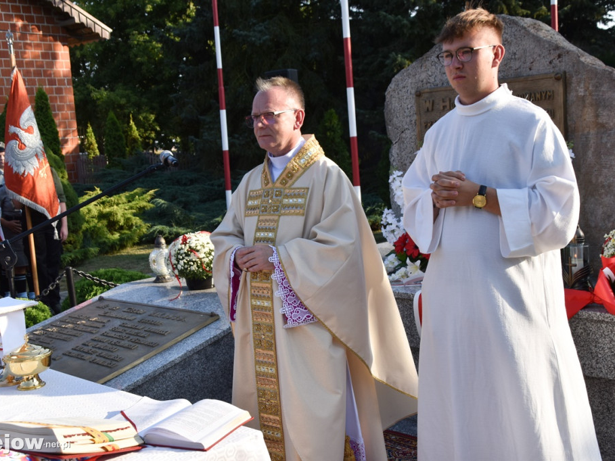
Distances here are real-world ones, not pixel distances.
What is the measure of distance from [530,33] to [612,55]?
337 inches

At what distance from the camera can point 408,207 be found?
9.46 ft

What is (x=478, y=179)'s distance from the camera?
8.54ft

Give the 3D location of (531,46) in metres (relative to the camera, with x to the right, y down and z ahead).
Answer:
(1.44, -1.18, 4.15)

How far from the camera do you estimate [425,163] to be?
290cm

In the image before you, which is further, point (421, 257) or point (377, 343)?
point (421, 257)

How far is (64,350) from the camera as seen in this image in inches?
159

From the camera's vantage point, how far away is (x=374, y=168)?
15.2 m

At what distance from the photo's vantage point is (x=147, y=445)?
214cm

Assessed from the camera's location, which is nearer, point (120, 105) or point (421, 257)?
point (421, 257)

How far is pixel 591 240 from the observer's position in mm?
4108

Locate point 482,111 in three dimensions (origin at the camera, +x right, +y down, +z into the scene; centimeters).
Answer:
(70, -48, 261)

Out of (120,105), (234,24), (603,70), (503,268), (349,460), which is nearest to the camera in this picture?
(503,268)

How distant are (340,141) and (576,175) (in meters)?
10.1

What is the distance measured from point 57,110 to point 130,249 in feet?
12.4

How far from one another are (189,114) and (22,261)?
10672 millimetres

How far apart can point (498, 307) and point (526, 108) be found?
2.61 ft

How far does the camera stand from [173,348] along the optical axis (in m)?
3.86

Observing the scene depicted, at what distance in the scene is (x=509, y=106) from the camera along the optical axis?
258 cm

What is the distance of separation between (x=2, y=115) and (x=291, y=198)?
9058 mm

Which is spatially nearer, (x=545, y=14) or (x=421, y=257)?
(x=421, y=257)

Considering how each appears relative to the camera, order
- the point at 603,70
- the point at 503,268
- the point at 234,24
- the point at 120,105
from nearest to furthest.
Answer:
the point at 503,268 → the point at 603,70 → the point at 234,24 → the point at 120,105

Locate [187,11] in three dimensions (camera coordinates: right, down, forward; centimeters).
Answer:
(-472, -857, 2506)
